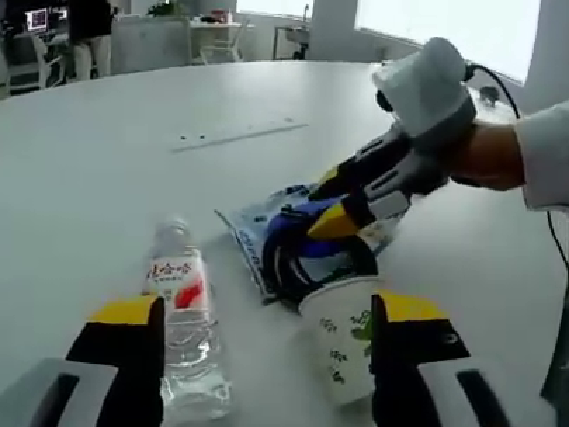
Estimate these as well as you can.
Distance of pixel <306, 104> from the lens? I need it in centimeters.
roughly 69.6 cm
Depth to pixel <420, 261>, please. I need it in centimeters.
roughly 31.2 cm
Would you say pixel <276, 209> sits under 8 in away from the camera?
nope
